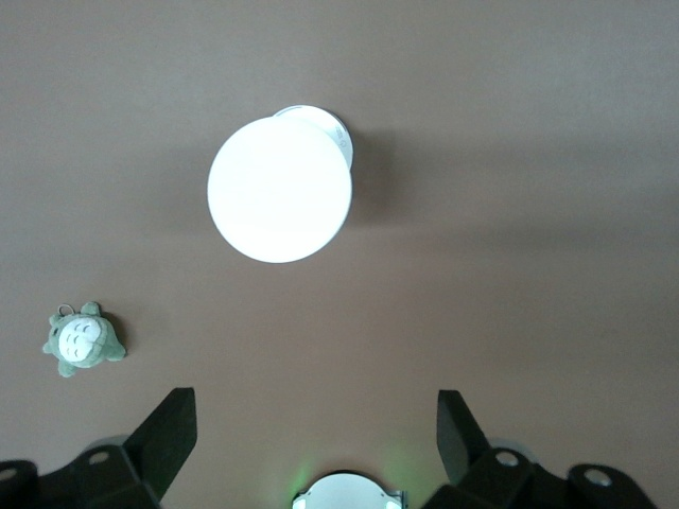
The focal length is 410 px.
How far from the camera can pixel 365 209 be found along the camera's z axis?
0.551 metres

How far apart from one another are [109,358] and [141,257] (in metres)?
0.173

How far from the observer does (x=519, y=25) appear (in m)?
0.471

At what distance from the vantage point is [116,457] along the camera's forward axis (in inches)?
4.16

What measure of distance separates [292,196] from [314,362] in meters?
0.375

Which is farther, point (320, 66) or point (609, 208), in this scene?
point (609, 208)

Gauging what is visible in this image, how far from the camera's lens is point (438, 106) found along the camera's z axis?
0.504 metres

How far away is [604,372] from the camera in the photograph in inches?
23.88

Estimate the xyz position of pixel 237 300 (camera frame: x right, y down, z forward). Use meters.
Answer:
(-0.156, 0.061, 0.608)

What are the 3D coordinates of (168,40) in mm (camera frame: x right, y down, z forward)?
(-213, -267, 498)

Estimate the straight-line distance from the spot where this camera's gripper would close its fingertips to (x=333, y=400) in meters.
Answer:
0.515

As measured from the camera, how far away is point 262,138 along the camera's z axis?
316 millimetres

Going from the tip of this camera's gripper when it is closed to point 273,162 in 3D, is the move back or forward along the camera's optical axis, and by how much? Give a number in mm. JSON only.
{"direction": "forward", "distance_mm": 153}

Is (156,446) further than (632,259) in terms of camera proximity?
No

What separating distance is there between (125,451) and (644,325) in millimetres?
677

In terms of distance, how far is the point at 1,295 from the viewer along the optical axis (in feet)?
2.061

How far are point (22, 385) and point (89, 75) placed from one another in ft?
1.715

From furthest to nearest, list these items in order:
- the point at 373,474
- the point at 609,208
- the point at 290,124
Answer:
the point at 373,474 > the point at 609,208 > the point at 290,124

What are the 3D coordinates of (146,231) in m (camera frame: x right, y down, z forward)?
(-0.278, -0.039, 0.581)

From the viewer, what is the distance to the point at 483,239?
55.3 cm

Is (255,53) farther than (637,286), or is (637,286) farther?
(637,286)

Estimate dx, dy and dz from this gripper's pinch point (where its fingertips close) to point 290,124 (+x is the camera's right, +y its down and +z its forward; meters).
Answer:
(-0.030, -0.165, 0.150)

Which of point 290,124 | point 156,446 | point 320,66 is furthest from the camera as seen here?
point 320,66

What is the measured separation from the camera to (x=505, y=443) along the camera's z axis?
0.658 metres

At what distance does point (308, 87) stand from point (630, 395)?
0.644 m

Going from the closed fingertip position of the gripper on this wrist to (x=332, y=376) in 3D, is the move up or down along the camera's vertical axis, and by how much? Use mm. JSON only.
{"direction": "down", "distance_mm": 121}

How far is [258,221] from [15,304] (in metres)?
0.547
